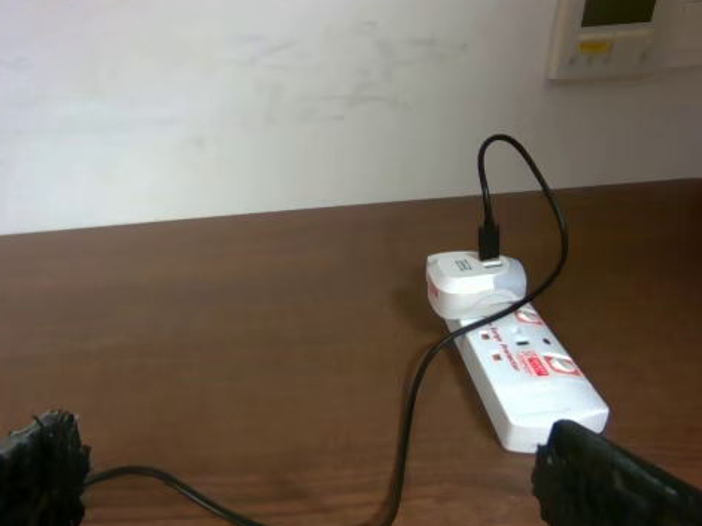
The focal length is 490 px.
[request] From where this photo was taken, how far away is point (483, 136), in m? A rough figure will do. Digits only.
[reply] 0.61
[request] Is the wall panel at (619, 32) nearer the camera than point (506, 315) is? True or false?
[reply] false
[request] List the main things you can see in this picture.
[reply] Power strip, plug adapter, black cable, wooden surface, wall control panel, gripper fingers
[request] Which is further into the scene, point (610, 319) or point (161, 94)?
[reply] point (161, 94)
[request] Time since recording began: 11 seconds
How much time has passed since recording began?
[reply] 11 seconds
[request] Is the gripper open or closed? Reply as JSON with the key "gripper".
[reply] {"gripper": "open"}
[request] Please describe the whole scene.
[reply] A white power strip with red markings lies on a brown wooden surface, with a white plug adapter in one end and a black cable running from it. Behind it is a pale wall with a white control panel at the upper right. Two dark gripper fingers show at the bottom corners.
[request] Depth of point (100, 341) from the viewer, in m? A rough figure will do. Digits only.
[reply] 0.39
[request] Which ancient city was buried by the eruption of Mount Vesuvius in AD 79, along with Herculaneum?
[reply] Pompeii
